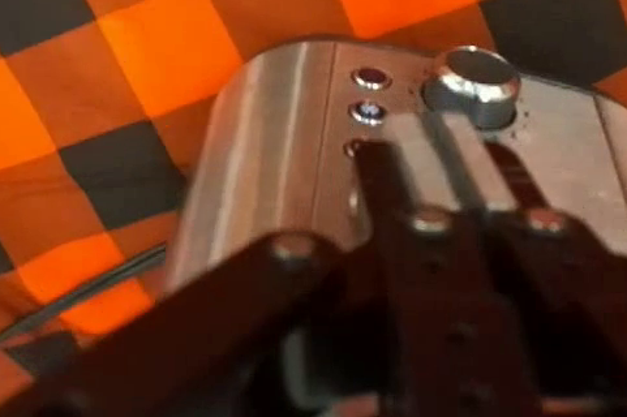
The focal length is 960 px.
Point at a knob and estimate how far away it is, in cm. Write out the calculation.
Pixel: (472, 87)
Edges: (436, 69), (514, 102)
Size in the image = sqrt((514 - 436)^2 + (102 - 69)^2) = 85 px
Actual size ≈ 2.3 cm
Depth = focal length * actual size / size in the image = 960 * 2.3 / 85 = 26.0 cm
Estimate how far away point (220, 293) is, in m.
0.112
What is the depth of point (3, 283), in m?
0.384
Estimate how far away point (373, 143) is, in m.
0.168
